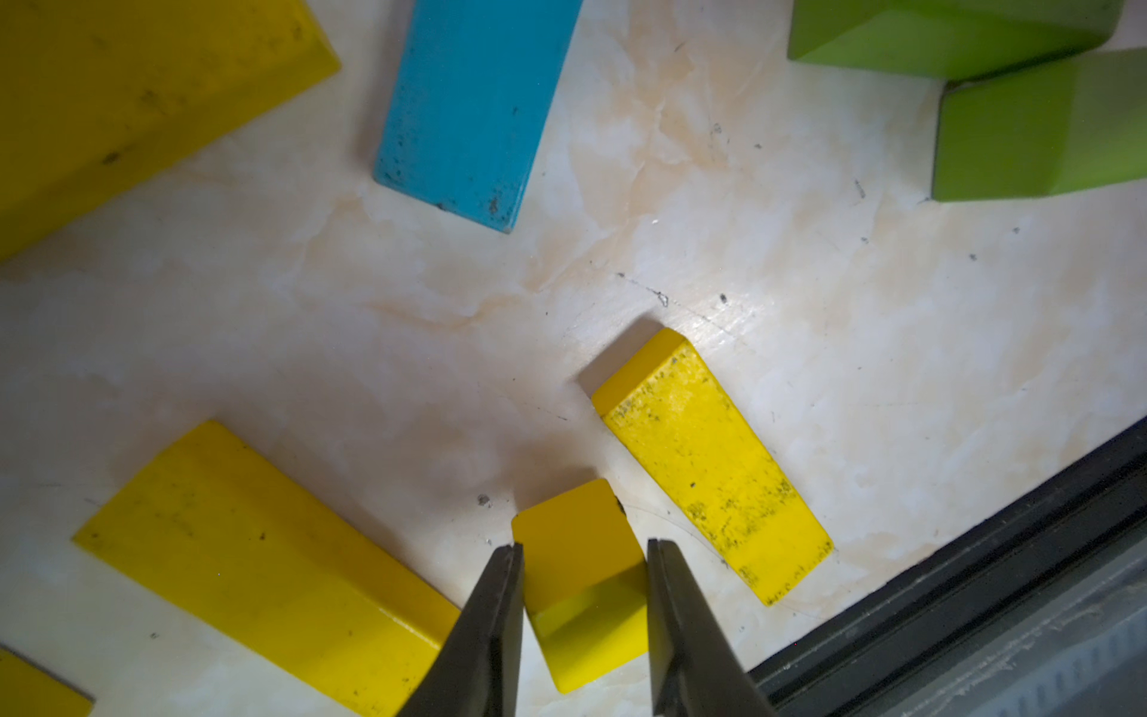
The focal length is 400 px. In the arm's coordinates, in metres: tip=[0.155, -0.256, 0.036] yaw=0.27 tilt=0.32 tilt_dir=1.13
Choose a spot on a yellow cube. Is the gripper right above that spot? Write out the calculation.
Yellow cube: pixel (587, 586)
Spot straight below the gripper: (578, 570)
Offset right in the image ≈ 0.001 m
Offset up in the image ≈ 0.001 m
Image right, in the arm's axes = (cos(yaw), sin(yaw)) = (cos(0.27), sin(0.27)) = (0.964, 0.267)
Image up, in the arm's axes = (-sin(yaw), cos(yaw)) = (-0.267, 0.964)
Move = offset right * image right + offset up * image up = 0.001 * (0.964, 0.267) + 0.001 * (-0.267, 0.964) = (0.001, 0.001) m
New position = tip + move = (0.155, -0.256) + (0.001, 0.001) = (0.156, -0.255) m
Length of the move = sqrt(0.001^2 + 0.001^2) = 0.001 m
Lined up (within 0.02 m)? 0.001 < 0.02, so yes
